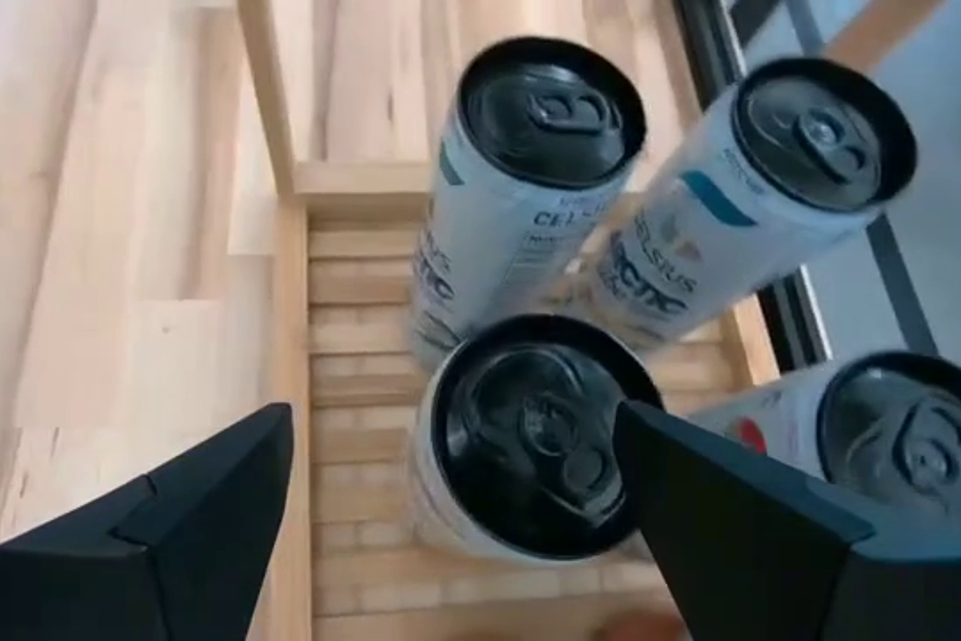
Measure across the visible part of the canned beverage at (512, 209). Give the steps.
True span ≈ 4.9 cm
Endpoints: (434, 182), (586, 235)
Apparent span = √((586 − 434)² + (235 − 182)²) = 161 px
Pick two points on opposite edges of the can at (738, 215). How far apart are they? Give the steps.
True span ≈ 5.5 cm
Endpoints: (674, 151), (792, 269)
Apparent span = √((792 − 674)² + (269 − 151)²) = 167 px
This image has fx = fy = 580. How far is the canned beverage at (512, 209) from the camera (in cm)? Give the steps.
Distance = focal length × true span / apparent span = 580 × 4.9 / 161 = 17.7 cm
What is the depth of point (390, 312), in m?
0.31
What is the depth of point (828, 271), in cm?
127.7
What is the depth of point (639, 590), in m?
0.27
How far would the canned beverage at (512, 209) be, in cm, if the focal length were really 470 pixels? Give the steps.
Distance = focal length × true span / apparent span = 470 × 4.9 / 161 = 14.3 cm
